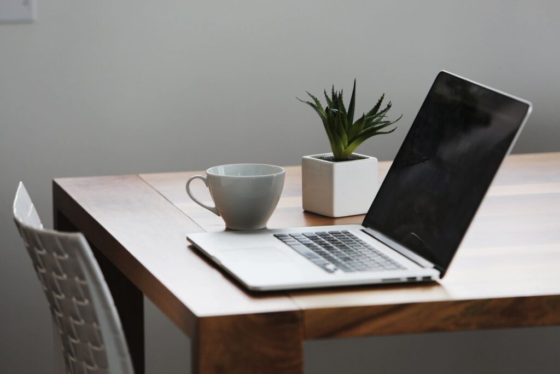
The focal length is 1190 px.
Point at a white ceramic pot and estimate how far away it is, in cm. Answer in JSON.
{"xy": [338, 185], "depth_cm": 151.2}
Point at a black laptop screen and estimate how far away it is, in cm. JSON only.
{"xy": [445, 167], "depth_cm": 134.1}
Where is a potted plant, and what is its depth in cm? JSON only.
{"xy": [343, 165], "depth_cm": 151.0}
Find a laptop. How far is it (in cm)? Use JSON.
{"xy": [397, 208], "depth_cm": 139.7}
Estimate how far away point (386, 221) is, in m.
1.401
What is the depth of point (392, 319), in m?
1.172
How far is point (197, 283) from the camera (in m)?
1.230
